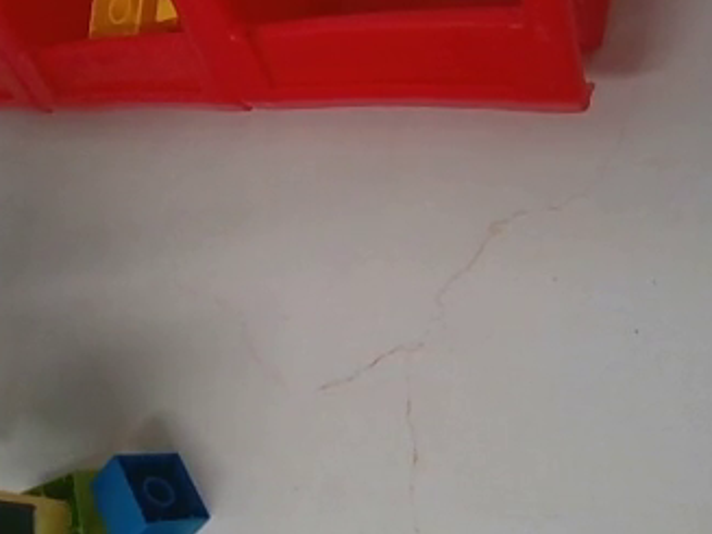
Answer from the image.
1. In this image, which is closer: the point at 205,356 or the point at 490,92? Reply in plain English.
The point at 490,92, it seems.
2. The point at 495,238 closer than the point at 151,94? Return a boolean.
True
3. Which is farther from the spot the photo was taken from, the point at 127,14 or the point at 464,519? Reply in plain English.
The point at 127,14 is further.
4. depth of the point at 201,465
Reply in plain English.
I'd estimate 325 millimetres.
